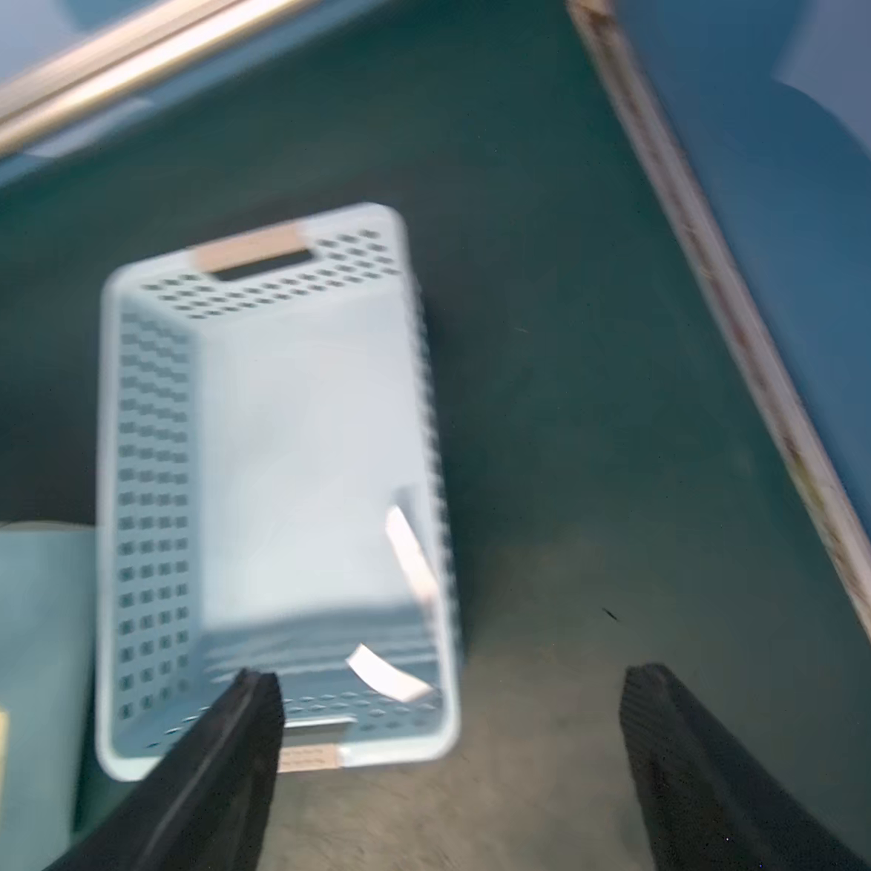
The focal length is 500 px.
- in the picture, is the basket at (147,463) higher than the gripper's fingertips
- Yes.
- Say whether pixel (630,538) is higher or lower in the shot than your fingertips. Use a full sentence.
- In the shot, pixel (630,538) appears higher than the fingertips.
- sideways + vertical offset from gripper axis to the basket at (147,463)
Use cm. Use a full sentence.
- The alignment correction needed for the basket at (147,463) in the gripper's own frame is 21.5 cm left and 9.8 cm down.
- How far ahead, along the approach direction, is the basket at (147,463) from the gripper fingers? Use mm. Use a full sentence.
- The forward distance from the fingertips along the gripper's axis to the basket at (147,463) is 248 mm.
